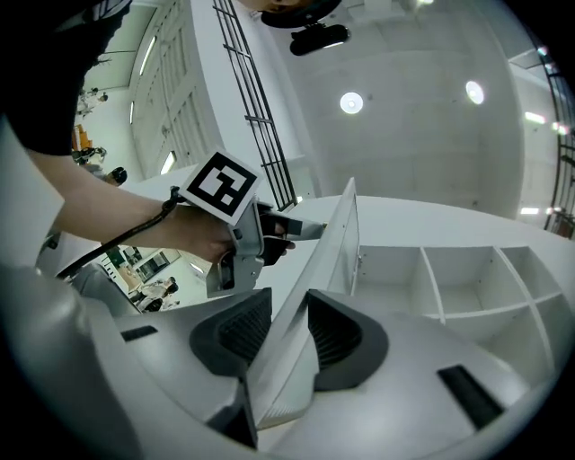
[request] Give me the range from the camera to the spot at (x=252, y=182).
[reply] 13.4 centimetres, roughly.
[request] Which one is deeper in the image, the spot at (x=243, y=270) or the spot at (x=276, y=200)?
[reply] The spot at (x=276, y=200) is the farther one.
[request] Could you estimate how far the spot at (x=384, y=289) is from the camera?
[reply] The depth is 56.2 centimetres.
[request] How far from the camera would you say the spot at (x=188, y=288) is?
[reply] 461.9 centimetres, roughly.
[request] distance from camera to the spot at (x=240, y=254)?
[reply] Close to 14.9 centimetres.
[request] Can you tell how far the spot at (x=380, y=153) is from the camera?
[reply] It's roughly 347.4 centimetres from the lens.
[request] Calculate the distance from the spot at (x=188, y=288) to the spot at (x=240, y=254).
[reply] Roughly 666.8 centimetres.
